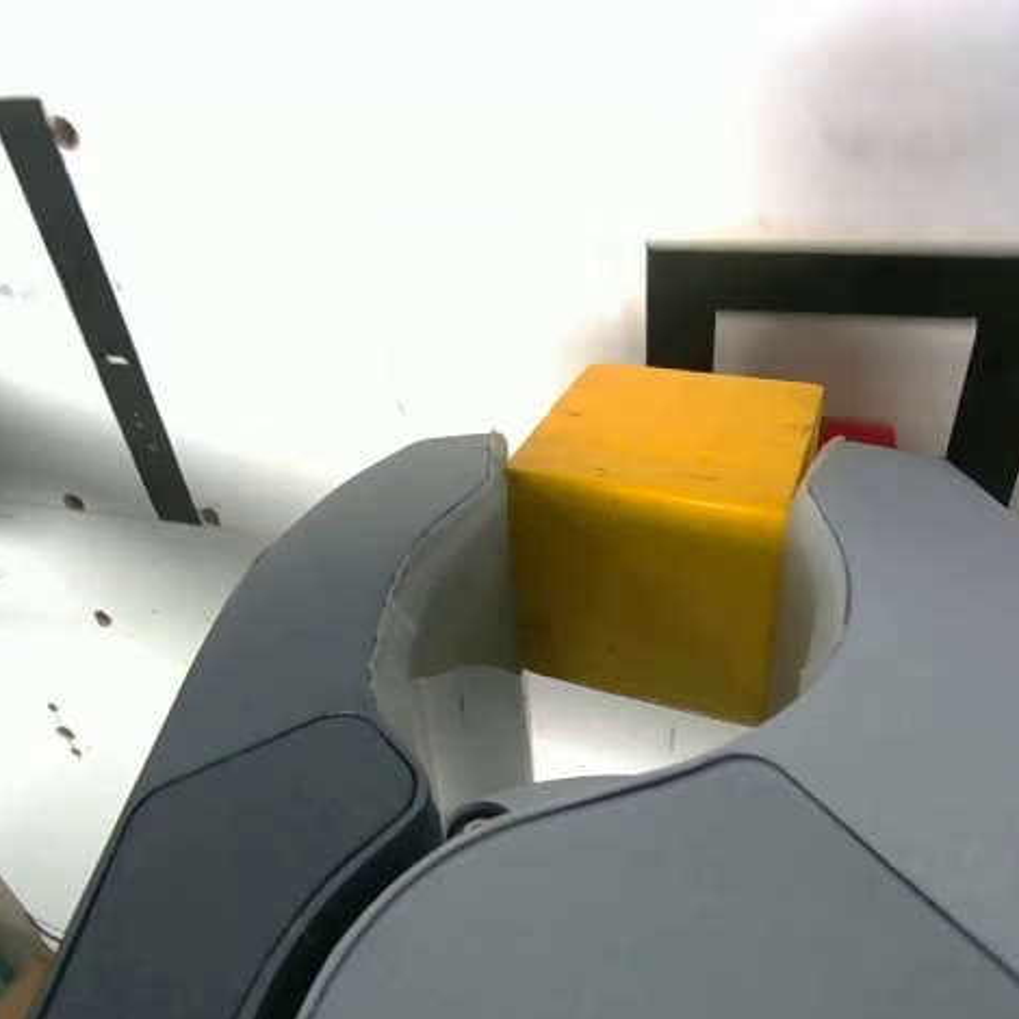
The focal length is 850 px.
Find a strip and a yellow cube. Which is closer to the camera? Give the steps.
Strip: at (94, 304), depth ~ 27.5 cm
Yellow cube: at (658, 543), depth ~ 11.2 cm
Depths: 11.2 < 27.5
Closer: yellow cube
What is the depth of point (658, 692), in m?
0.124
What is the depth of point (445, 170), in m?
0.216
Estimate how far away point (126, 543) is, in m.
0.343
